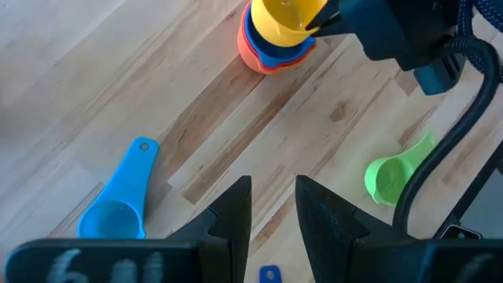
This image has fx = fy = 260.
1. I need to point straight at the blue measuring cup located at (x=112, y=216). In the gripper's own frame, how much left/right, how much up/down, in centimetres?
17.2 centimetres to the left, 12.2 centimetres down
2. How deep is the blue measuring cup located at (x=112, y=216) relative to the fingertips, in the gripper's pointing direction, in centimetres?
~14.7 centimetres
